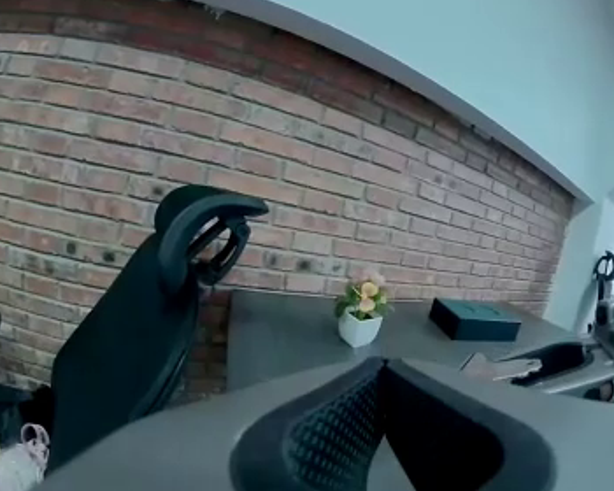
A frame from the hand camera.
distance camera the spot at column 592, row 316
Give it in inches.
37.8 in

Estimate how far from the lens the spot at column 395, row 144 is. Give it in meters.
0.727 m

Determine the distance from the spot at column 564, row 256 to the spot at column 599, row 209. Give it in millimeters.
349 mm

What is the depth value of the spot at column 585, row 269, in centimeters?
94.0 cm

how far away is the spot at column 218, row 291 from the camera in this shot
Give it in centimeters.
71.1 cm

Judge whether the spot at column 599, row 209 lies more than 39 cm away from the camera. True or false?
True

